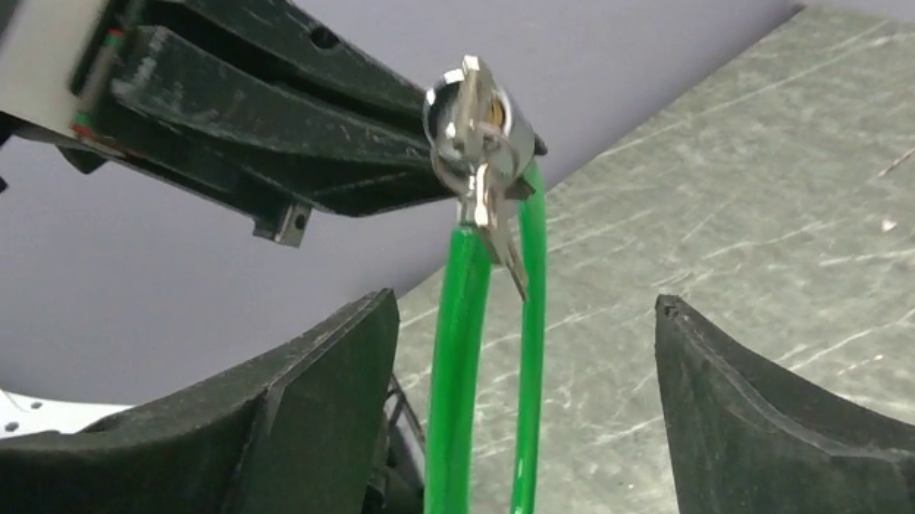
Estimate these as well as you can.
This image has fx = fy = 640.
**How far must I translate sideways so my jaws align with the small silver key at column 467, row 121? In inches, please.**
0.5 in to the left

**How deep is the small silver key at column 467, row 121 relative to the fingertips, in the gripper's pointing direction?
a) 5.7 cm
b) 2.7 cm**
b

